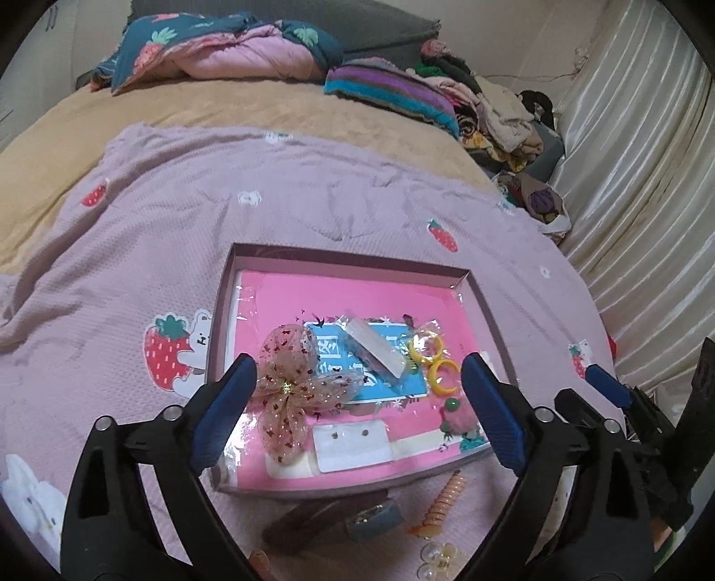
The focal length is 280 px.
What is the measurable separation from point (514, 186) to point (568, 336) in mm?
1299

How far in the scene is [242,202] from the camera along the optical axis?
1.102 ft

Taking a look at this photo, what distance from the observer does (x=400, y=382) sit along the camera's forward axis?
258 millimetres

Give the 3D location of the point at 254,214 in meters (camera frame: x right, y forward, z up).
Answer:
(-0.133, 0.331, 0.092)

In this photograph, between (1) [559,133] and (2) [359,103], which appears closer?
(2) [359,103]

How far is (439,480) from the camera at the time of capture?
0.203m

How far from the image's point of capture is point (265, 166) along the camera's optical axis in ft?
1.318

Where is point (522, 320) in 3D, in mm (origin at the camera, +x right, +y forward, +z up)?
(260, 377, -55)

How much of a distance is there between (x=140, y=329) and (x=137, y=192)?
0.222 meters

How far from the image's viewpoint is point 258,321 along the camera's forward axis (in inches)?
9.93

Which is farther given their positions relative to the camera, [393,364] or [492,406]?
[393,364]

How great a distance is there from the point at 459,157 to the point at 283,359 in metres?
0.890

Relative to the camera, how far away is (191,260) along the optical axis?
25.9 centimetres

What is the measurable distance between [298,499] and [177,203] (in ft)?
1.172

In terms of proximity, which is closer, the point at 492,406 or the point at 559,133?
the point at 492,406

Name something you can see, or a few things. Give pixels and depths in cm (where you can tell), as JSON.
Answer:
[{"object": "curtain", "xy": [635, 188]}, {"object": "shallow box", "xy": [349, 259], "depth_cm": 30.7}, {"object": "brown clip", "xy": [322, 519], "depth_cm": 14.8}, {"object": "white earring card", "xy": [351, 447], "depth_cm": 19.5}, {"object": "sheer red-dotted bow", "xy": [291, 389], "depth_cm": 20.0}, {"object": "clear packet", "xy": [376, 353]}]

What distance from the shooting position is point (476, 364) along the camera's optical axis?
10.1 cm

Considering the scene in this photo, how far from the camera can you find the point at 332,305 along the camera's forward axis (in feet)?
0.956
